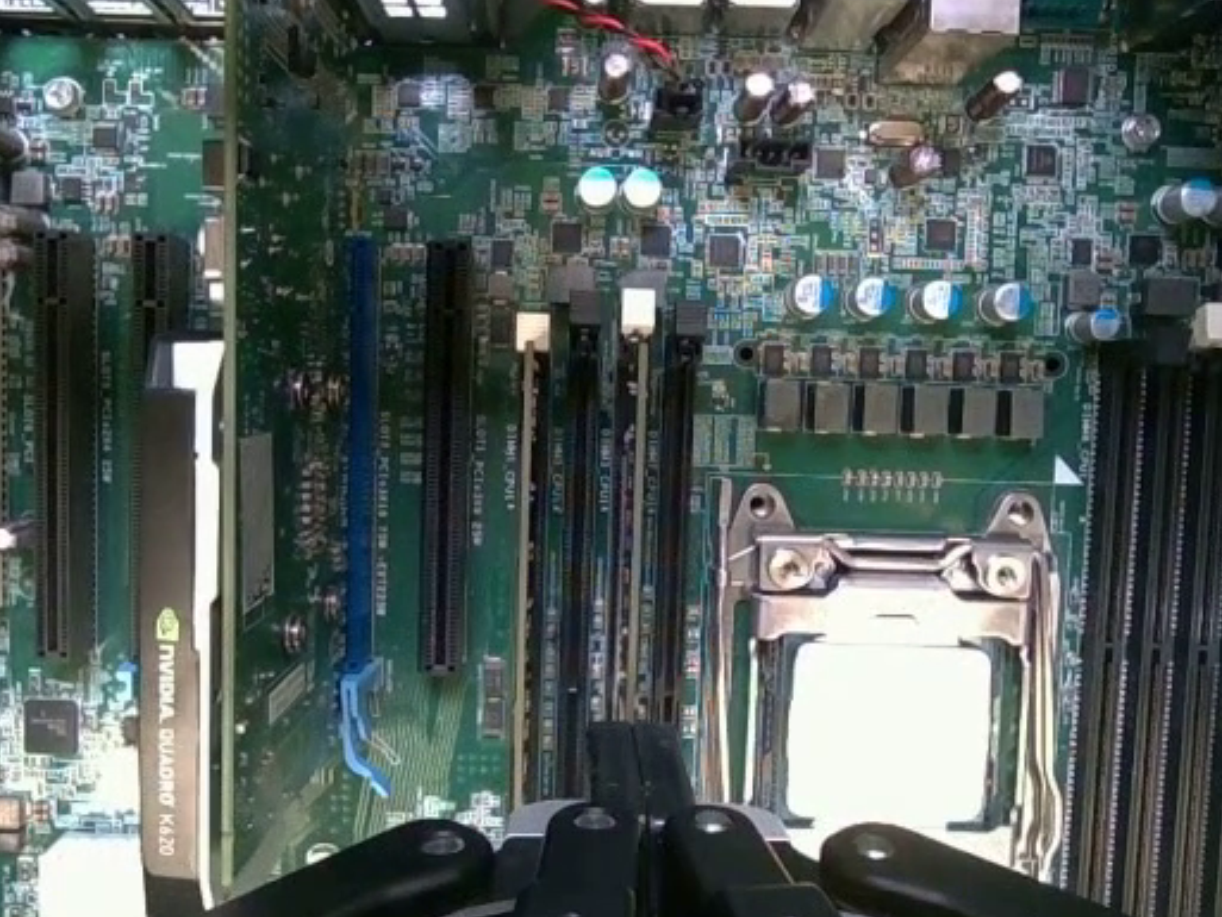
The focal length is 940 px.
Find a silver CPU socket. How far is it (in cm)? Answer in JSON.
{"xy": [887, 668], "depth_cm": 19.8}
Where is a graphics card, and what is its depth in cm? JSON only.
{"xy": [182, 622], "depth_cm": 13.4}
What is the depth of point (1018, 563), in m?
0.198
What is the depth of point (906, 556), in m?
0.200
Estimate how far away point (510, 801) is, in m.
0.202
